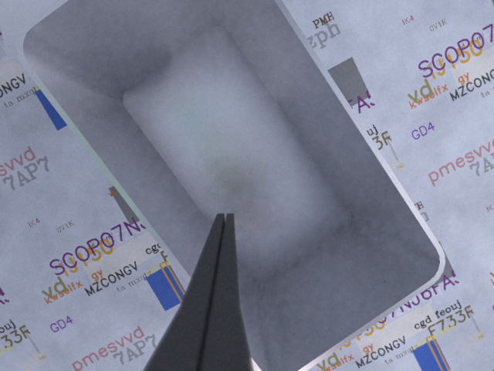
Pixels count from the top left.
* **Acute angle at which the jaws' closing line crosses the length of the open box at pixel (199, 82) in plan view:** 55°
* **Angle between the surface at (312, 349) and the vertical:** 0°
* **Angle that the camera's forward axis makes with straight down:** 6°
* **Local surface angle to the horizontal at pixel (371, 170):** 90°
